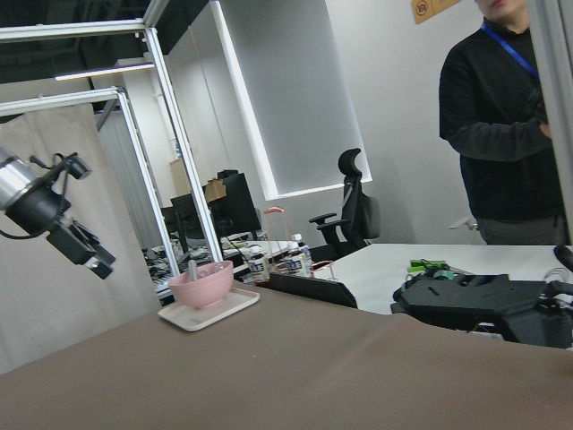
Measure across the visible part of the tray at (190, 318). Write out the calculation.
Physical size ~ 26.8 cm
Opposite edges: (169, 320), (258, 298)
Size in the image = sqrt((258 - 169)**2 + (320 - 298)**2) = 92 px
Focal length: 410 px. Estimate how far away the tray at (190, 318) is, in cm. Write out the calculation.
Depth = focal length * physical size / size in the image = 410 * 26.8 / 92 = 119.4 cm
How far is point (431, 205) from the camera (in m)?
3.040
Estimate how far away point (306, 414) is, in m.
0.566
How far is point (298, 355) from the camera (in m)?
0.749
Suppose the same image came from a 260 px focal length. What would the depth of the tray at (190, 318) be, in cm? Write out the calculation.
Depth = focal length * physical size / size in the image = 260 * 26.8 / 92 = 75.7 cm
